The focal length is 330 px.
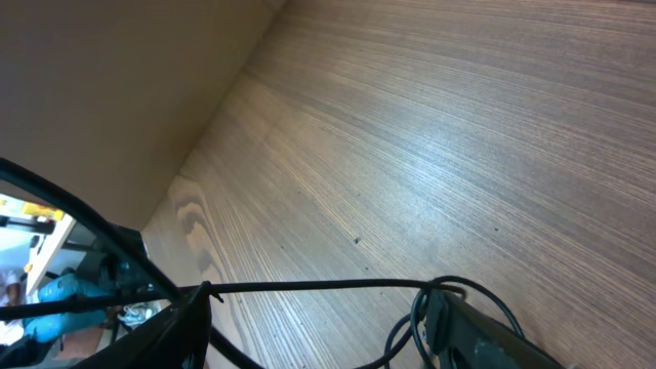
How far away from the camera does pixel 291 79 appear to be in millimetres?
669

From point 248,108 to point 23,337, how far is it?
2.298 meters

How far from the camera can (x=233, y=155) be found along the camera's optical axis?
28.14 inches

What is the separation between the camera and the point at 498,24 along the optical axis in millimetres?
417

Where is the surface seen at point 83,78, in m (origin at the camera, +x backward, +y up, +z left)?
(-0.649, 0.208, 0.476)

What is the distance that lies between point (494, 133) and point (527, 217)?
0.338 ft

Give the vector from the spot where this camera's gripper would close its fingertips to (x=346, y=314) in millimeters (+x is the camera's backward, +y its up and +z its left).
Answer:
(-326, -130, -29)

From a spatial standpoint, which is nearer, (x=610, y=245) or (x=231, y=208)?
(x=610, y=245)

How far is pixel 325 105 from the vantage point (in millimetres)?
579

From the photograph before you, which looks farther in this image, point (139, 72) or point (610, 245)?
point (139, 72)

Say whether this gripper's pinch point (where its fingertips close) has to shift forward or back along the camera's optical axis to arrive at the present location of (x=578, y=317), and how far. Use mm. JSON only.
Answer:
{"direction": "forward", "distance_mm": 186}

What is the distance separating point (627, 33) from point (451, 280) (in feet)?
0.988

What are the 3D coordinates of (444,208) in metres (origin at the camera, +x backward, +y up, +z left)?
(-0.386, -0.029, -0.139)

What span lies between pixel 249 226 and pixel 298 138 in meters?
0.181

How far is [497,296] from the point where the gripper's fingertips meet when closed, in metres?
0.294

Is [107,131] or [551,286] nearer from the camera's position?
[551,286]

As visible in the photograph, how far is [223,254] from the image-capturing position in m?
0.623

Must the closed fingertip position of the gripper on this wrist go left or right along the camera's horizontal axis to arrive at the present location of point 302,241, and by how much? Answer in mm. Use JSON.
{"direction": "left", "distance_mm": 33}

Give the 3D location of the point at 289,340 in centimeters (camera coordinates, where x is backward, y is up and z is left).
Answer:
(-46.3, -21.9, 4.9)

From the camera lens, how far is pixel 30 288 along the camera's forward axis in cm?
183.7

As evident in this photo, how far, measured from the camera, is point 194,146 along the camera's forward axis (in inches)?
33.38

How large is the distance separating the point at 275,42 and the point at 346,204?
477mm

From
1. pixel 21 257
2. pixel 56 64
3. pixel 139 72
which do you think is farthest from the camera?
pixel 21 257

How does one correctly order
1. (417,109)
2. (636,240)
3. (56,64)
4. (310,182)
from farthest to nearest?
(56,64)
(310,182)
(417,109)
(636,240)

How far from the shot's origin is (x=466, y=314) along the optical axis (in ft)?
0.249

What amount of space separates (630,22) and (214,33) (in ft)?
2.357

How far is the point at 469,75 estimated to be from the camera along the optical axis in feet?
1.379
